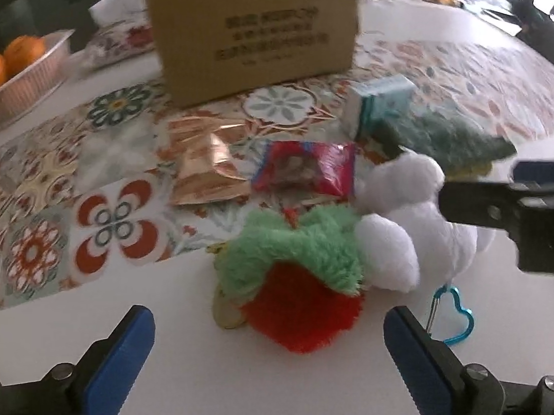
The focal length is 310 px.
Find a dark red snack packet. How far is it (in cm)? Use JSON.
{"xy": [321, 168], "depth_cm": 22.5}
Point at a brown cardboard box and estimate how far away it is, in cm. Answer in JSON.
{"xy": [248, 21], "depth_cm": 26.2}
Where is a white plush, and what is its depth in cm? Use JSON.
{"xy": [410, 246], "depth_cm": 15.0}
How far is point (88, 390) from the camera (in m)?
0.060
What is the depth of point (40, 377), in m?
0.162
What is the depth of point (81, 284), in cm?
20.7
